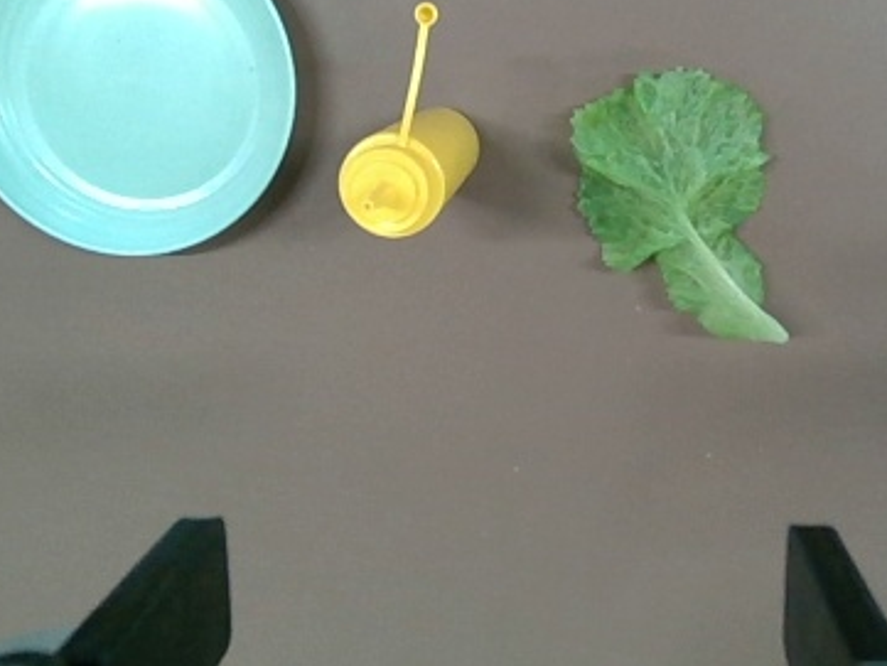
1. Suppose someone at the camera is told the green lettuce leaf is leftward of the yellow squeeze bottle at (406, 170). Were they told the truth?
No.
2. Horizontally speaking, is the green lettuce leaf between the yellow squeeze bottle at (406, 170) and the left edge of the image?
No.
